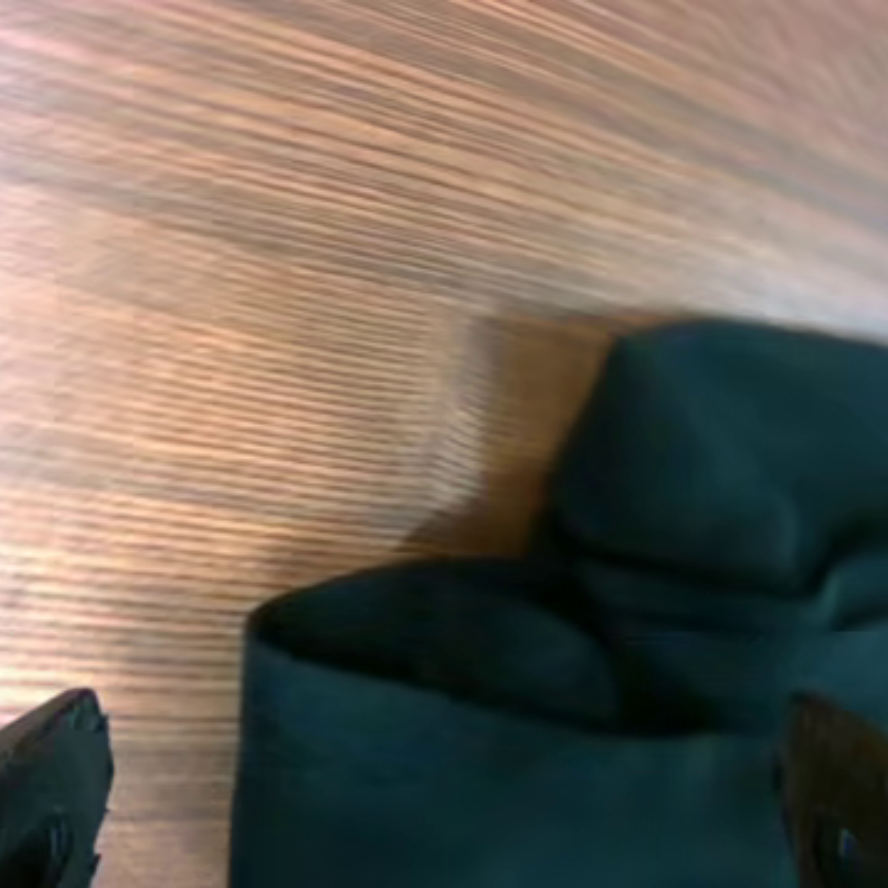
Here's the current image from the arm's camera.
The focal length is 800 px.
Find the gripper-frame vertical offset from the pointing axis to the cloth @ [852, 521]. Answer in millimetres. 34 millimetres down
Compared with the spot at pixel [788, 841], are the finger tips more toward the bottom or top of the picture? top
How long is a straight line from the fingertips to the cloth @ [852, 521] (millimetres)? ~149 millimetres
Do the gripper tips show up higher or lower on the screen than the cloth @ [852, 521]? lower
